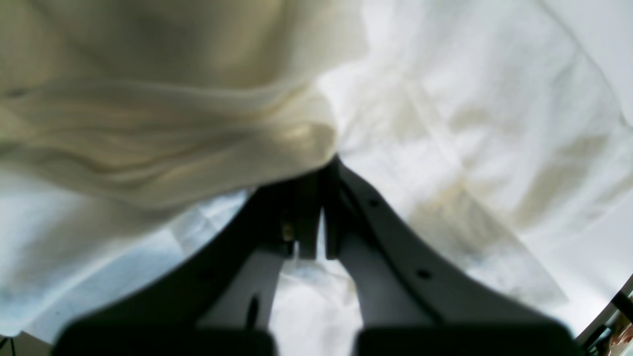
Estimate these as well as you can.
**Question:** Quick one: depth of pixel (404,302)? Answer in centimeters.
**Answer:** Around 5.6 centimeters.

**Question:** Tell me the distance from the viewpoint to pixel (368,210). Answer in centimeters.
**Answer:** About 8.0 centimeters.

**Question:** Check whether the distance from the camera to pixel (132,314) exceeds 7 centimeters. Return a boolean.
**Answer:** false

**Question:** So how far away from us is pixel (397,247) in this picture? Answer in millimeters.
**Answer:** About 66 millimeters.

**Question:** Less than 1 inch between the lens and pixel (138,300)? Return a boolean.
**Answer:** false

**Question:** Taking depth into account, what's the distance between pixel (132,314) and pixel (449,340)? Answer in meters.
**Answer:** About 0.051 meters, straight-line.

